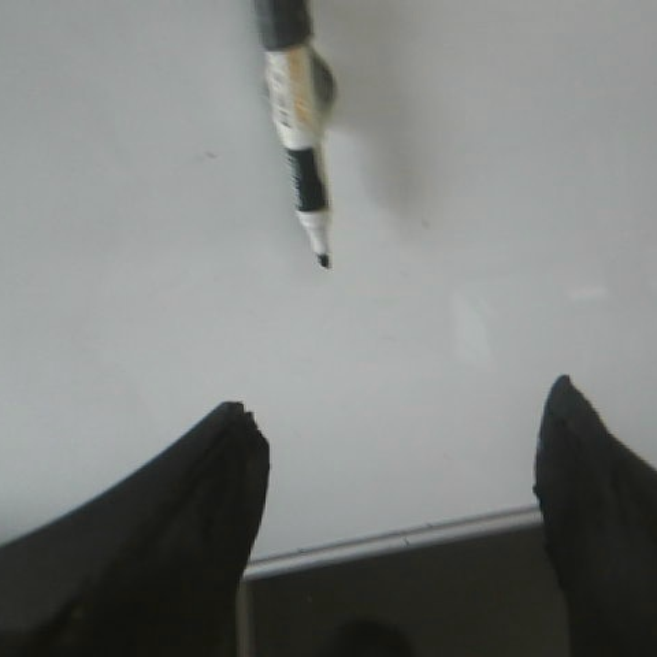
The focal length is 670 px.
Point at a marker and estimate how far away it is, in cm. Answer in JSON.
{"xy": [285, 23], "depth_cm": 25.0}
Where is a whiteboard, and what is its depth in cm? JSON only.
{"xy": [586, 190], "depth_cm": 31.7}
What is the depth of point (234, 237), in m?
0.32
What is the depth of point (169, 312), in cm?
33.9
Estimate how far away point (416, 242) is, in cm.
32.6
